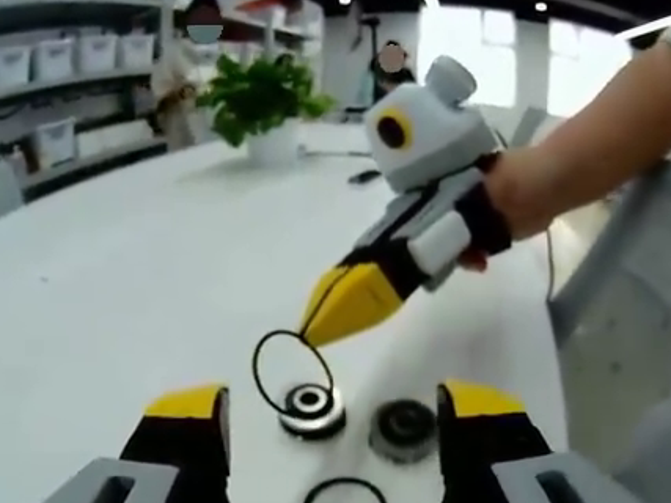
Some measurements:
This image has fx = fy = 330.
Query: Report the depth value at the surface at x=344, y=222. Answer in centimeters.
Result: 49.7 cm
Query: Could you tell me how far apart the surface at x=344, y=222 and the surface at x=124, y=162 really are (centimeters)?
Result: 249.9 cm
Query: How far back from the surface at x=379, y=282 is the surface at x=472, y=378 along the optical axis (centimeters)?
Result: 6.9 cm
Query: Camera-wise, the surface at x=406, y=7 or the surface at x=549, y=385, which is closer?
Result: the surface at x=549, y=385
